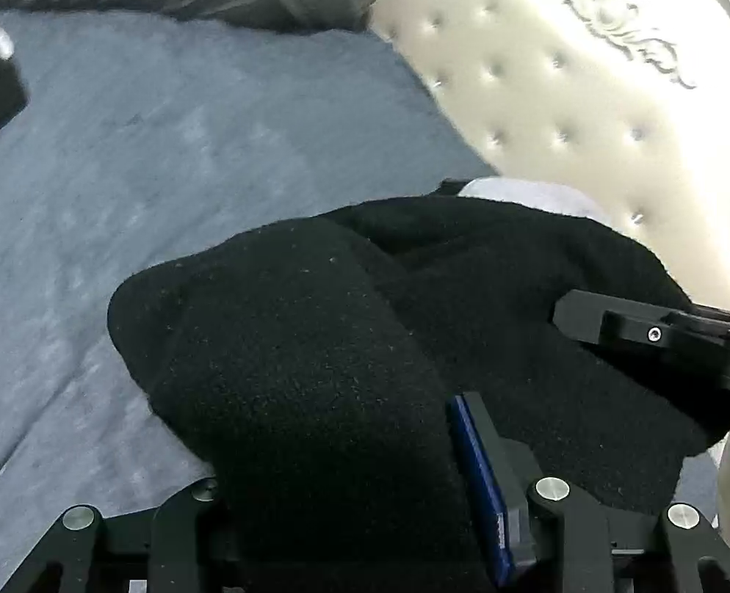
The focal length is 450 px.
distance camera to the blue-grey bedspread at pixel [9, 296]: 11.0in.
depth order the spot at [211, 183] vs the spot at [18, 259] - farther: The spot at [211, 183].
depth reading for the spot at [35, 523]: 8.0in.
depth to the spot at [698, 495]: 19.3in.
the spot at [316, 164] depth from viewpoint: 23.0in.
